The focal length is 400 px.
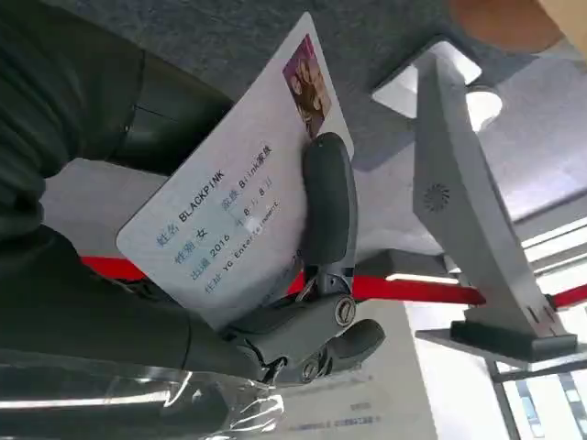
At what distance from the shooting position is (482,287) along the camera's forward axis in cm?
99.9

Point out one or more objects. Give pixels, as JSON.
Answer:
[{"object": "card", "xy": [232, 221]}]

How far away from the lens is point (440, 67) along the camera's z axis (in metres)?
1.27

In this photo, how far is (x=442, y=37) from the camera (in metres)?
1.22

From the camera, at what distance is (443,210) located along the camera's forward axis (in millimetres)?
1131

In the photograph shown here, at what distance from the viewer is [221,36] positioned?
1.09 meters

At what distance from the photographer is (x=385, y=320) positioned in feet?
9.83

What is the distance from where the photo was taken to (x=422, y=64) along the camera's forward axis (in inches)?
50.54

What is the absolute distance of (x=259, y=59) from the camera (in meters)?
1.18
